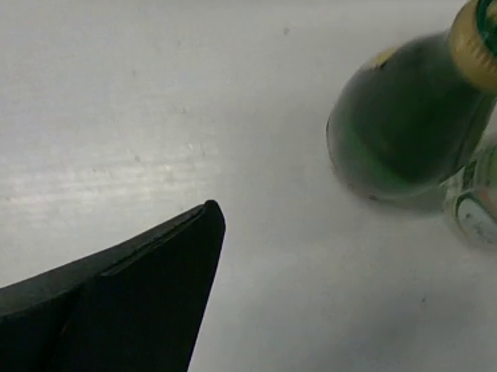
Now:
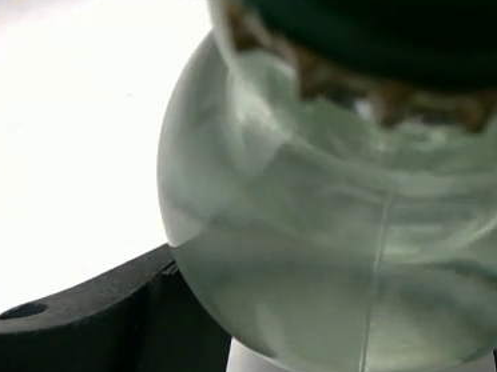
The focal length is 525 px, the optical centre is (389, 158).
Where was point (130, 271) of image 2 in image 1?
on the gripper
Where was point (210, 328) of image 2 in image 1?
on the gripper
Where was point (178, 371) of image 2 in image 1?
on the gripper
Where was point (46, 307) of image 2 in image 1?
on the gripper
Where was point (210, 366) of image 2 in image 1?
on the gripper
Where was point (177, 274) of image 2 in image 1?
on the gripper
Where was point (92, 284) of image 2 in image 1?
on the gripper
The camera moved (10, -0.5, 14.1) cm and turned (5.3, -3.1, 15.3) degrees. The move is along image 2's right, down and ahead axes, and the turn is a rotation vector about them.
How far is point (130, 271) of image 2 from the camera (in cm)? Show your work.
Match in image 1: it moves with the camera, so can't triangulate
Estimated depth ≈ 9.6 cm
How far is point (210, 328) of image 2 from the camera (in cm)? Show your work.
Match in image 1: it moves with the camera, so can't triangulate
Estimated depth ≈ 11.2 cm
